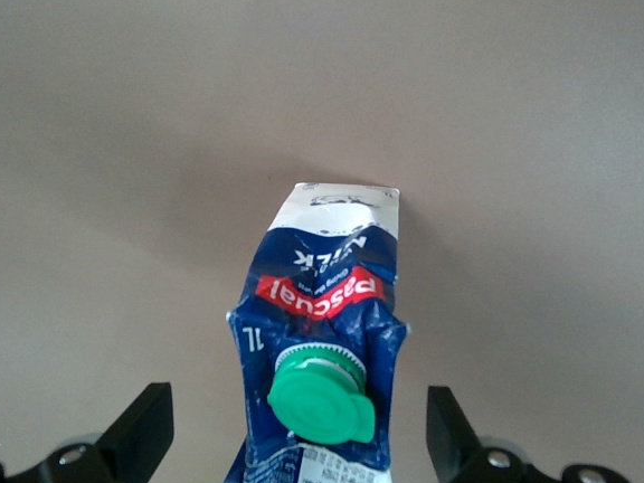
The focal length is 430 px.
[request] Given the spot at pixel 38,347 and the spot at pixel 309,153, return the one farther from the camera.
[reply] the spot at pixel 38,347
[request] What depth would a depth sensor at the camera report for the spot at pixel 353,463? (Unit: mm)
[reply] 145 mm
[request] Who's farther from the camera here, the spot at pixel 472,407 or the spot at pixel 290,87?
[reply] the spot at pixel 472,407
[request] Depth reading at the spot at pixel 396,208? (Unit: mm)
[reply] 256 mm
[request] I need to know if the spot at pixel 552,140 is closer than 110 mm to the camera.
[reply] no
[request] Give an estimate of the distance between the spot at pixel 552,140 and the spot at pixel 396,208. (Unit: mm)
[reply] 120 mm
[request] Length of the straight line joining the spot at pixel 38,347 and the spot at pixel 353,463? (Unit: mm)
[reply] 365 mm
